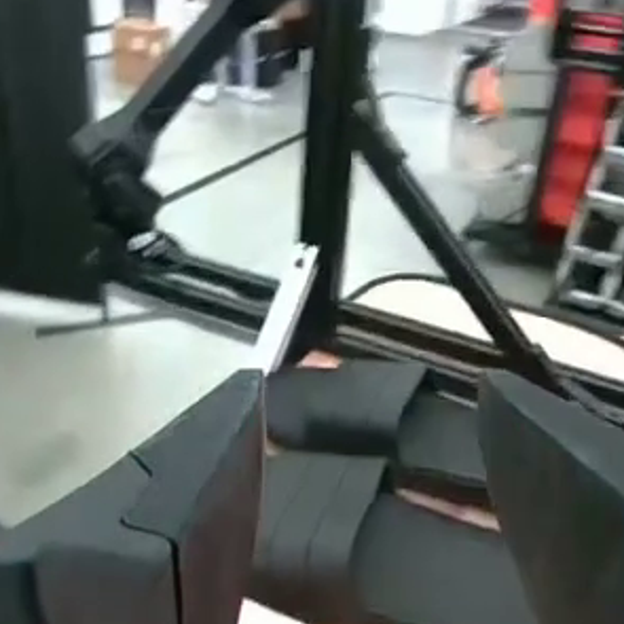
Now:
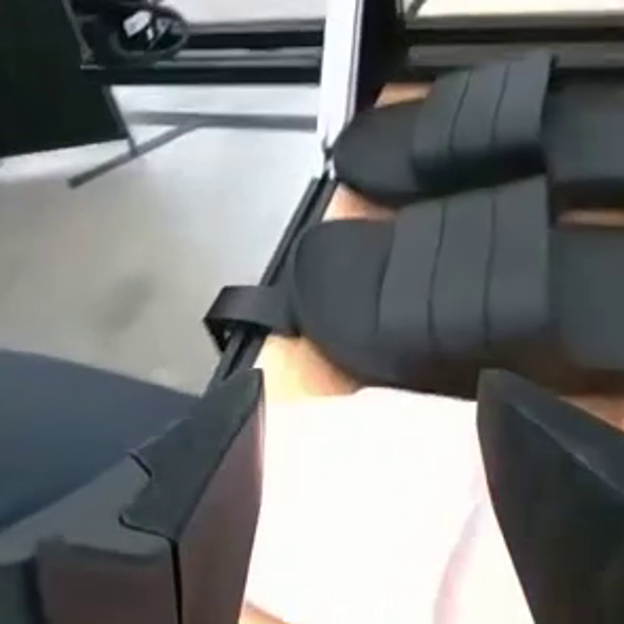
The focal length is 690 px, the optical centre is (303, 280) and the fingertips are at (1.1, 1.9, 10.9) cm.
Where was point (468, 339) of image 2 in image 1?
[292, 564]
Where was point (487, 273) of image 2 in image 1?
[319, 519]
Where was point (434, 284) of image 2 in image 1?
[283, 516]
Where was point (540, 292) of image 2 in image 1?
[348, 544]
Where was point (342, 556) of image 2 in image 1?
out of view
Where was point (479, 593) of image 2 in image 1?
out of view
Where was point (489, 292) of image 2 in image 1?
[316, 534]
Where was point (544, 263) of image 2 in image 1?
[358, 522]
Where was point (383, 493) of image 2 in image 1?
out of view
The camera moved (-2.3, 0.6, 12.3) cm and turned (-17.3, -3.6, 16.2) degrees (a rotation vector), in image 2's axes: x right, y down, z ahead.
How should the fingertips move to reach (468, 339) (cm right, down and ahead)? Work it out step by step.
In image 1: (292, 564)
Lens distortion: small
With the camera's turn undone = (292, 564) rotated by (17.3, 3.6, -16.2) degrees = (381, 331)
Parallax in x = 381 - 468 = -87 px
Pixels from centre = 381 - 303 = 78 px
Depth = (focal length * move right - pixels from centre * move ahead) / parallax = (690 * (-2.3) - 78 * 12.3) / (-87) = (-1587 - 959.4) / (-87) = -2546.4 / (-87) = 29.3 cm
Right of the camera = (x - centre x) * depth / focal length = (468 - 303) * 29.3 / 690 = 7.0 cm
Down from the camera = (y - centre y) * depth / focal length = (339 - 280) * 29.3 / 690 = 2.5 cm
Offset = (right, down, depth) - fingertips = (7.0, 2.5, 29.3) - (1.1, 1.9, 10.9) = (5.9, 0.6, 18.4) cm
Would closing now pinch that exact spot? no
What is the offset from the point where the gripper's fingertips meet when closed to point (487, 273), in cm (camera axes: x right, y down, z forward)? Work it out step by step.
In image 1: (319, 519)
Lens distortion: small
With the camera's turn undone = (319, 519) rotated by (17.3, 3.6, -16.2) degrees = (395, 286)
Parallax in x = 395 - 487 = -92 px
Pixels from centre = 395 - 303 = 92 px
Depth = (focal length * move right - pixels from centre * move ahead) / parallax = (690 * (-2.3) - 92 * 12.3) / (-92) = (-1587 - 1131.6) / (-92) = -2718.6 / (-92) = 29.6 cm
Right of the camera = (x - centre x) * depth / focal length = (487 - 303) * 29.6 / 690 = 7.9 cm
Down from the camera = (y - centre y) * depth / focal length = (273 - 280) * 29.6 / 690 = -0.3 cm
Offset = (right, down, depth) - fingertips = (7.9, -0.3, 29.6) - (1.1, 1.9, 10.9) = (6.8, -2.2, 18.7) cm
Would closing now pinch that exact spot? no
